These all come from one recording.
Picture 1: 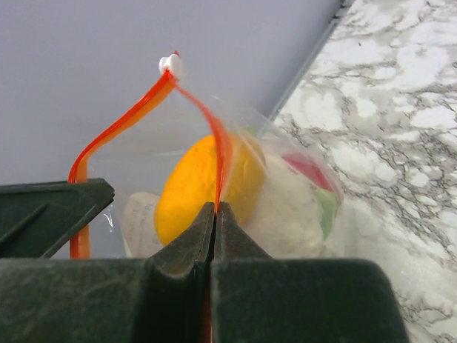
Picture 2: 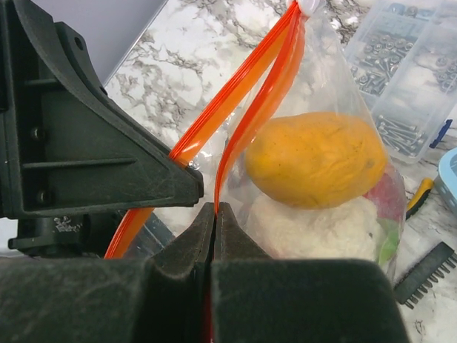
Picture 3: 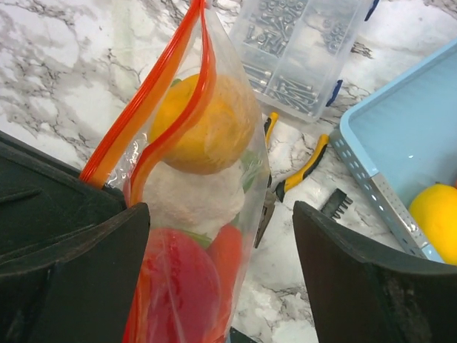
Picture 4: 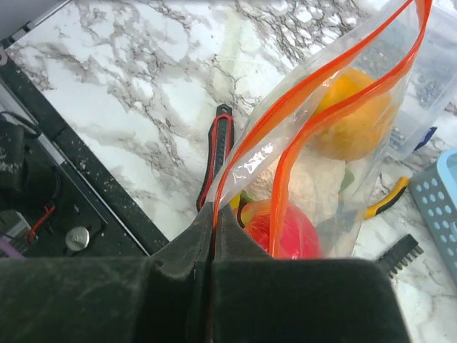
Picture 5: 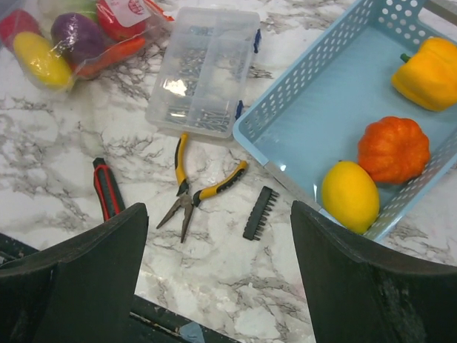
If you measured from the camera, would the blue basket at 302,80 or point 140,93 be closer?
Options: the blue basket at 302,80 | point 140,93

the blue basket at 302,80

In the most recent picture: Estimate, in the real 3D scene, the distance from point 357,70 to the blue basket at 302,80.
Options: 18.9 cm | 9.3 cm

9.3 cm

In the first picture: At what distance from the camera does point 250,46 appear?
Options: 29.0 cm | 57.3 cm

57.3 cm

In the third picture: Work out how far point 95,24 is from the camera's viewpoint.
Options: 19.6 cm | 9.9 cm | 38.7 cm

38.7 cm

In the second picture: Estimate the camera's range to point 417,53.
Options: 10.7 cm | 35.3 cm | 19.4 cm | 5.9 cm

35.3 cm

